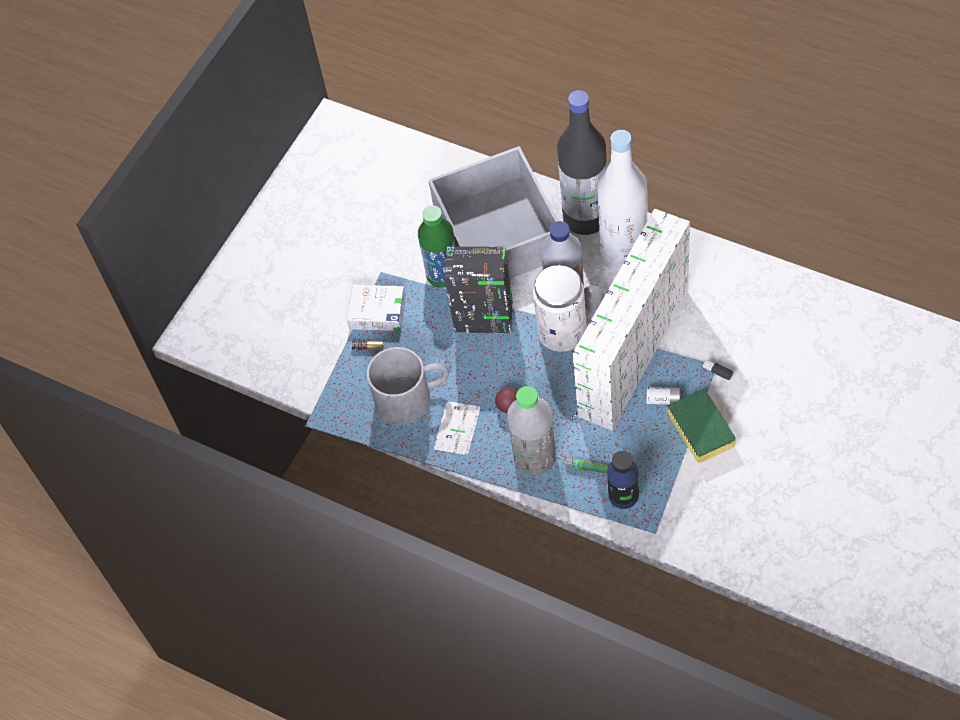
Which is the far one, the battery @ (x=367, y=345) or the point at (x=542, y=157)? Use a full sentence.
Ranking the battery @ (x=367, y=345) and the point at (x=542, y=157) by depth, the farther comes out as the point at (x=542, y=157).
Which is the far one, the point at (x=347, y=515) or the bottle @ (x=621, y=203)? Use a full sentence.
Ranking the point at (x=347, y=515) and the bottle @ (x=621, y=203) by depth, the farther comes out as the bottle @ (x=621, y=203).
Which is the far one, the point at (x=485, y=114) or the point at (x=91, y=506)? Use a full sentence.
Ranking the point at (x=485, y=114) and the point at (x=91, y=506) by depth, the farther comes out as the point at (x=485, y=114).
